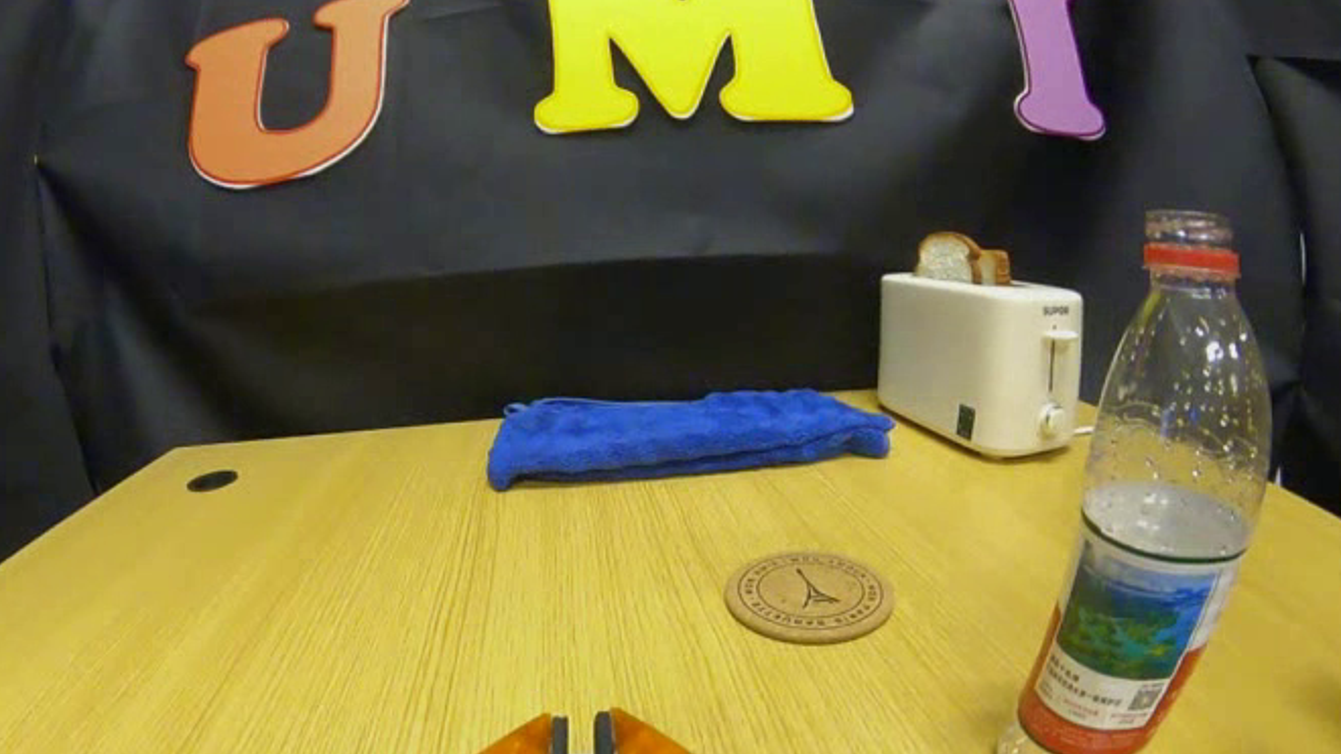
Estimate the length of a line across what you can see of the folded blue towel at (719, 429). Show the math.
True span ≈ 33.4 cm
Opposite edges: (492, 446), (888, 418)
Apparent span = √((888 - 492)² + (446 - 418)²) = 397 px
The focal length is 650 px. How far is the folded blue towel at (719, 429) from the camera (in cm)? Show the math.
Distance from the camera = focal length × true span / apparent span = 650 × 33.4 / 397 = 54.7 cm
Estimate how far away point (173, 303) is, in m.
0.649
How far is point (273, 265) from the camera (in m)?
0.633
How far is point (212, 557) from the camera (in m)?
0.396
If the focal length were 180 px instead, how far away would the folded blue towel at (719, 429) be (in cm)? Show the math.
Distance from the camera = focal length × true span / apparent span = 180 × 33.4 / 397 = 15.1 cm
